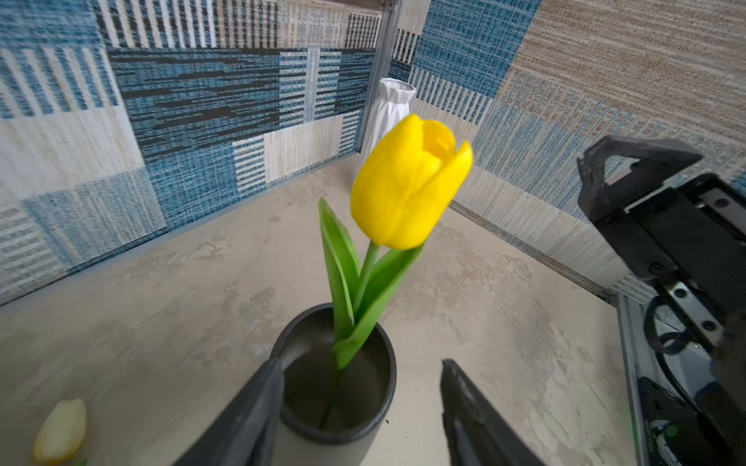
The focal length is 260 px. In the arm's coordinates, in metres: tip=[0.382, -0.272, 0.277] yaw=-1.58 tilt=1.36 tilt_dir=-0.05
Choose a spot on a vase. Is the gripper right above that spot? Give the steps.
Vase: pixel (309, 445)
Where the gripper would land: (336, 425)
Offset right in the image: about -0.012 m
Offset up in the image: about -0.006 m
Image right, in the arm's axes = (cos(yaw), sin(yaw)) = (cos(-1.58), sin(-1.58)) = (-0.009, -1.000)
Image up, in the arm's axes = (-sin(yaw), cos(yaw)) = (1.000, -0.009)
Move = offset right * image right + offset up * image up = -0.012 * (-0.009, -1.000) + (-0.006) * (1.000, -0.009) = (-0.006, 0.012) m
Target = tip + move = (0.382, -0.272) + (-0.006, 0.012) = (0.376, -0.260) m
Distance to move = sqrt((-0.006)^2 + 0.012^2) = 0.013 m
Lined up (within 0.02 m)? 0.013 < 0.02, so yes
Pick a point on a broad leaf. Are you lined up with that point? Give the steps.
Broad leaf: pixel (340, 256)
Where the gripper would land: (336, 425)
Offset right in the image: about -0.008 m
Offset up in the image: about 0.055 m
Image right, in the arm's axes = (cos(yaw), sin(yaw)) = (cos(-1.58), sin(-1.58)) = (-0.009, -1.000)
Image up, in the arm's axes = (-sin(yaw), cos(yaw)) = (1.000, -0.009)
Move = offset right * image right + offset up * image up = -0.008 * (-0.009, -1.000) + 0.055 * (1.000, -0.009) = (0.055, 0.008) m
Target = tip + move = (0.382, -0.272) + (0.055, 0.008) = (0.437, -0.264) m
Distance to move = sqrt(0.055^2 + 0.008^2) = 0.056 m
Lined up (within 0.02 m)? 0.056 >= 0.02, so no
